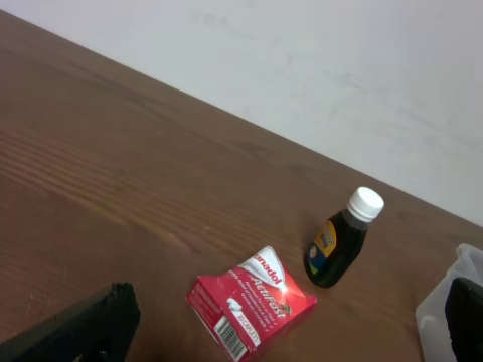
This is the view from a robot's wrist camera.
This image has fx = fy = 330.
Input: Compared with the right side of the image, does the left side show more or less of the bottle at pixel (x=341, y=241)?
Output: Less.
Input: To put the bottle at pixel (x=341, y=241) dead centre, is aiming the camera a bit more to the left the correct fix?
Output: No.
